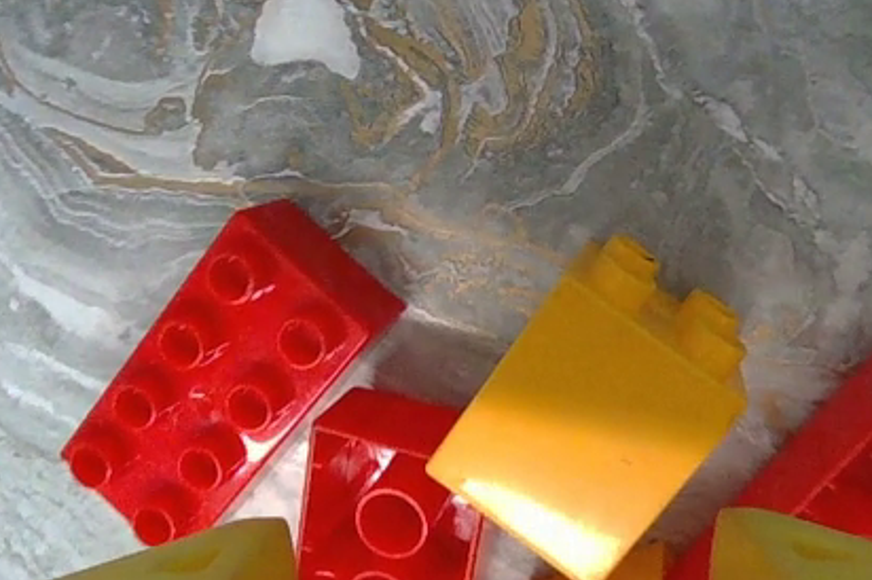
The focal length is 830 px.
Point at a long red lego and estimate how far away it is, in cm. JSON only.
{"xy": [278, 310], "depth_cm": 14.1}
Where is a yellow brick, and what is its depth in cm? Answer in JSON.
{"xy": [612, 394], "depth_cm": 11.8}
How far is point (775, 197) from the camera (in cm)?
13.9
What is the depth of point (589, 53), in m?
0.141
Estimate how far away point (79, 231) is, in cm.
16.9
